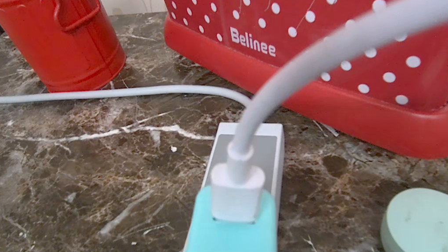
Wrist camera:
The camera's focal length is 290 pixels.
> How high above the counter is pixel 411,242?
It's 2.5 cm up.
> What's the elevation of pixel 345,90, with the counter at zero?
Its height is 4.1 cm.
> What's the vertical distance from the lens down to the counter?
The camera is at 17.0 cm.
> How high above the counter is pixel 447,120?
It's 3.7 cm up.
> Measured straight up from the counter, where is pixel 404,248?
Its height is 2.4 cm.
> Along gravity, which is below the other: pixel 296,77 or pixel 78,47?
It's pixel 78,47.
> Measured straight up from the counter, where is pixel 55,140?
Its height is 0.0 cm.
